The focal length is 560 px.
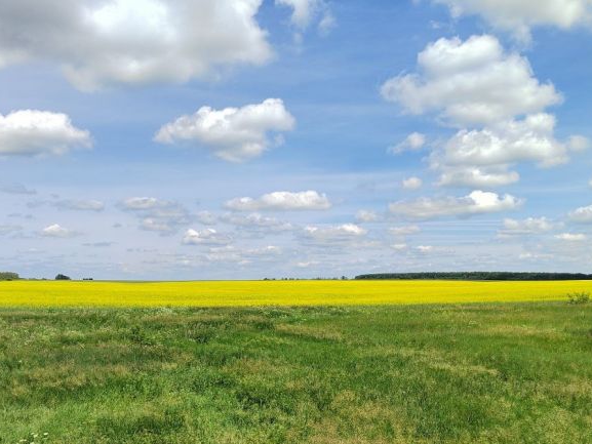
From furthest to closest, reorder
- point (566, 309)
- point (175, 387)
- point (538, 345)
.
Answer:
point (566, 309)
point (538, 345)
point (175, 387)

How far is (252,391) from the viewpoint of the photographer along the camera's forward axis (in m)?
13.8

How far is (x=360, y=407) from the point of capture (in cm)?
1260

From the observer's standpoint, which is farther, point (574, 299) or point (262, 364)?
point (574, 299)

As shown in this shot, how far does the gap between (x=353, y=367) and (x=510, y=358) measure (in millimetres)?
5486

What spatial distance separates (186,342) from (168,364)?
194 inches

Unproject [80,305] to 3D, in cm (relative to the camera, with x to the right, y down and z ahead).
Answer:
(-1774, 685, 4592)

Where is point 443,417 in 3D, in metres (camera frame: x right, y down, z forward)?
(3.19, 4.23, 12.04)

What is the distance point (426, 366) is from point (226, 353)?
668 cm

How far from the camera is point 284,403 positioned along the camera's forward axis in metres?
12.8

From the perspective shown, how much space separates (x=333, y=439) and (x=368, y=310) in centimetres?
2856

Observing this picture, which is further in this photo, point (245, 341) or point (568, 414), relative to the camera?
point (245, 341)

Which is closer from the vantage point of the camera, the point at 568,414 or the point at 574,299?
the point at 568,414

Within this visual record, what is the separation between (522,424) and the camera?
11799 millimetres

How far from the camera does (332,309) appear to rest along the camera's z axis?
38.7 m

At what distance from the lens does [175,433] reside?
35.1 ft

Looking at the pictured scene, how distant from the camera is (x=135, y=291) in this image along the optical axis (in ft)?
217

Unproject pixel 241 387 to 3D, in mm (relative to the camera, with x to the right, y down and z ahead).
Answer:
(-1386, 4214, 14211)

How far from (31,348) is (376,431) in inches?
578

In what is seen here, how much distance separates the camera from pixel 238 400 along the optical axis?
13.3 m

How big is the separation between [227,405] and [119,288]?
64.8 metres

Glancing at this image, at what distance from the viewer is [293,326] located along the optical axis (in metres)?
26.7

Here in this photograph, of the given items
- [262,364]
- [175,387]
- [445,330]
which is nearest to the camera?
[175,387]
